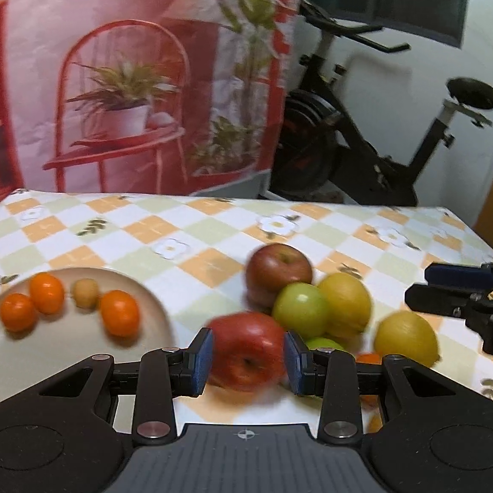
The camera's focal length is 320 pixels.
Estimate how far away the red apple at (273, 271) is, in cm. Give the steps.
True size ≈ 5.6 cm
Endpoints: (247, 288), (303, 254)
Apparent size = √((303 − 247)² + (288 − 254)²) = 66 px
Depth = focal length × true size ÷ apparent size = 320 × 5.6 ÷ 66 = 27.2 cm
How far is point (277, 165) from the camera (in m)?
1.358
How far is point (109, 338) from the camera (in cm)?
22.7
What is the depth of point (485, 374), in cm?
22.9
